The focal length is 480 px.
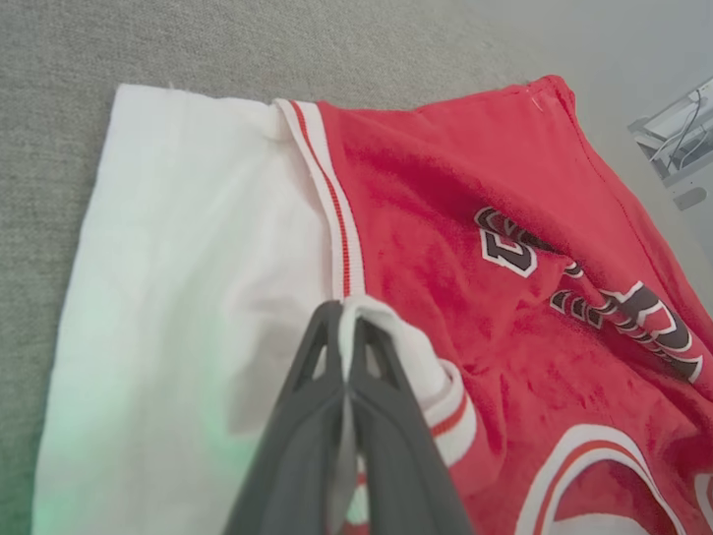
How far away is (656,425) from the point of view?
0.226 m

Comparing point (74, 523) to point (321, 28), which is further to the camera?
point (321, 28)

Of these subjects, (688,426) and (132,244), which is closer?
(132,244)

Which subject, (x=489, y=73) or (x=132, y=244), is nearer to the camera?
(x=132, y=244)

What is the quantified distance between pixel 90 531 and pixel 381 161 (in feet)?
0.427

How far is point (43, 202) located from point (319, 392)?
8.2cm

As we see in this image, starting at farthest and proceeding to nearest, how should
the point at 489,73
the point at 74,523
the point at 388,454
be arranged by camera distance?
the point at 489,73 → the point at 74,523 → the point at 388,454

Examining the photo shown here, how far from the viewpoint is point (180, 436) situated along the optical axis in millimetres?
103

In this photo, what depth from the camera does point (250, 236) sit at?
0.129m

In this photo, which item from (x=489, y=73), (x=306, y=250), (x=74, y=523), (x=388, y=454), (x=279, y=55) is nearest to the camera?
(x=388, y=454)

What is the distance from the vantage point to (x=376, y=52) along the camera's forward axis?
0.229 metres

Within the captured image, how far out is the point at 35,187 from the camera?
0.109m

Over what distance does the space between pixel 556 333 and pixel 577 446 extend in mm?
47

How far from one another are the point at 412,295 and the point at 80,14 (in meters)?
0.135

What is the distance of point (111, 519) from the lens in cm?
9.3

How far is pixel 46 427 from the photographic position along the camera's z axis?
94 millimetres

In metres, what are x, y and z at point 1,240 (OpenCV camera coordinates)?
(-0.077, -0.006, 0.101)

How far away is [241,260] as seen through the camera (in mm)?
124

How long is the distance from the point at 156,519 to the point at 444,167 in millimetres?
136

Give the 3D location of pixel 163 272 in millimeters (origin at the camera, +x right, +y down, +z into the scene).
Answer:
(-46, 1, 115)

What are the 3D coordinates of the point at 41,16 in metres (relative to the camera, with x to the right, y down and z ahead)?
(-0.090, -0.072, 0.128)

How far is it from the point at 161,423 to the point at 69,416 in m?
0.018

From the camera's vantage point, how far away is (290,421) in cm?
7.1
